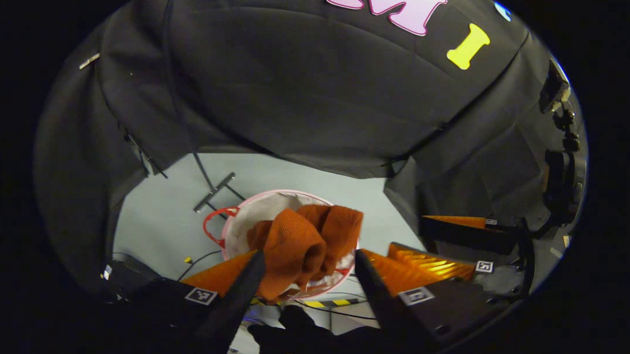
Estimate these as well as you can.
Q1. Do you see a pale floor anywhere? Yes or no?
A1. yes

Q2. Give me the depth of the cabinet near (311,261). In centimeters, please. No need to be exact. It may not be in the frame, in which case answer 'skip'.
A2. skip

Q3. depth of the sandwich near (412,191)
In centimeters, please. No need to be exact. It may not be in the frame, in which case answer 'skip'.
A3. skip

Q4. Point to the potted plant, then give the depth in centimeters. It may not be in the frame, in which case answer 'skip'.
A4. skip

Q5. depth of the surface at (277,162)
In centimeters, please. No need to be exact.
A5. ~105 cm

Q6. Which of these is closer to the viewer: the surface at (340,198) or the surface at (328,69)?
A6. the surface at (328,69)

